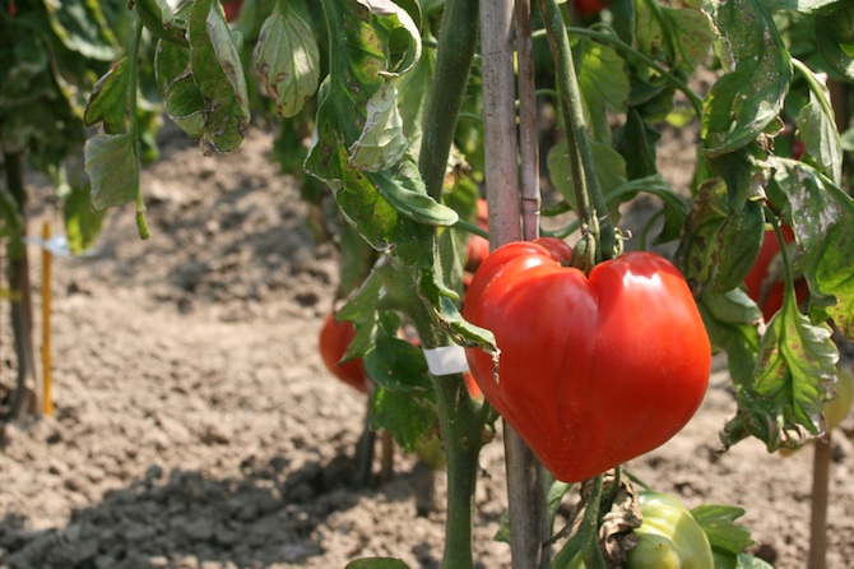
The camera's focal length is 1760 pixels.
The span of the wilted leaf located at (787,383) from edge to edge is four centimetres.
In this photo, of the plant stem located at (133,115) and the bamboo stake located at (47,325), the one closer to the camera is the plant stem.
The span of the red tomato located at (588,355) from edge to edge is nine centimetres.
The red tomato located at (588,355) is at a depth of seventy-two centimetres.
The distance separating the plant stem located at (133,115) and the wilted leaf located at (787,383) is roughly thirty-three centimetres.
